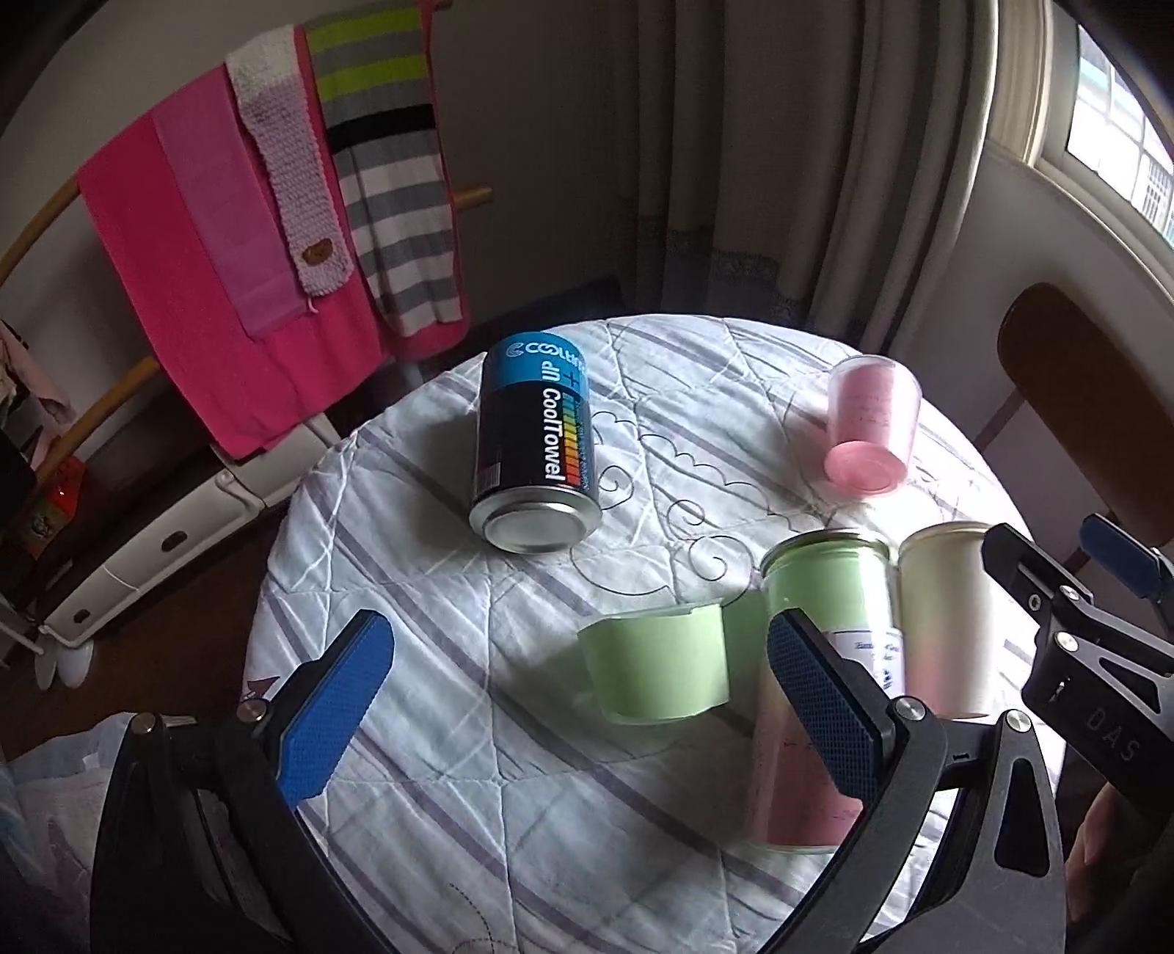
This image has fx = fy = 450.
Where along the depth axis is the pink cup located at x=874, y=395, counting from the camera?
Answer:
It's 218 millimeters away.
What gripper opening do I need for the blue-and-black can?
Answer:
About 57 millimeters across.
